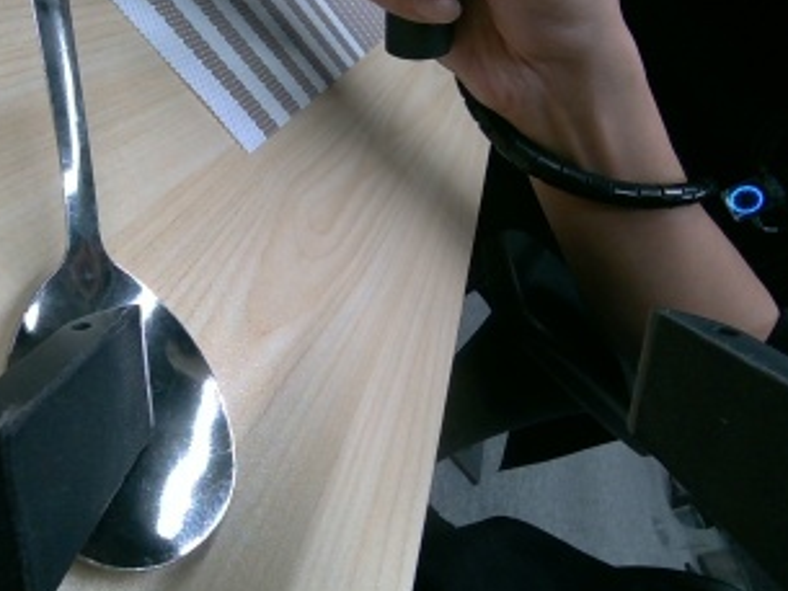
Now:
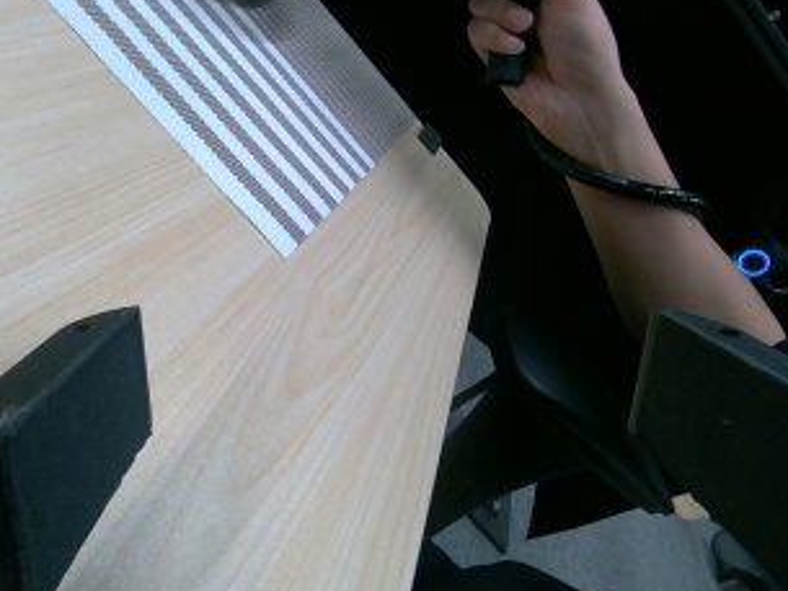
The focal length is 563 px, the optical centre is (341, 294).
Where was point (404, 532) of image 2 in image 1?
[401, 511]
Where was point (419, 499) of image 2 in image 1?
[420, 466]
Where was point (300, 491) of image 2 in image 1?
[265, 467]
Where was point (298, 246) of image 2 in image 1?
[267, 139]
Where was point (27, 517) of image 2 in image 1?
on the gripper
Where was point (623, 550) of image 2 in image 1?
[589, 480]
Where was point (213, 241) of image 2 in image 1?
[146, 120]
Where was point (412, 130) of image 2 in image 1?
hidden
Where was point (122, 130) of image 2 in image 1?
out of view
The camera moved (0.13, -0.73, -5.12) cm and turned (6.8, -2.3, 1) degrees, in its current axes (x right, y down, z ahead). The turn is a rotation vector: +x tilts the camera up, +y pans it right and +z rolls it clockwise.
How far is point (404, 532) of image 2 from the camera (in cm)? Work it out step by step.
Match in image 1: (401, 511)
Lens distortion: small
With the camera's turn undone = (401, 511) rotated by (-6.8, 2.3, -1) degrees = (433, 592)
Shift in y = 592 - 532 = 60 px
Pixels from centre = 592 - 294 = 298 px
Depth = (focal length * move down - pixels from centre * move ahead) / shift = (563 * (-0.73) - 298 * (-5.12)) / 60 = (-410.99 - (-1525.76)) / 60 = 1114.77 / 60 = 18.6 cm
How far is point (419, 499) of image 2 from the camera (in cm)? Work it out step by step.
Match in image 1: (420, 466)
Lens distortion: small
With the camera's turn undone = (420, 466) rotated by (-6.8, 2.3, -1) degrees = (451, 542)
Shift in y = 542 - 499 = 43 px
Pixels from centre = 542 - 294 = 248 px
Depth = (focal length * move down - pixels from centre * move ahead) / shift = (563 * (-0.73) - 248 * (-5.12)) / 43 = (-410.99 - (-1269.76)) / 43 = 858.77 / 43 = 20.0 cm
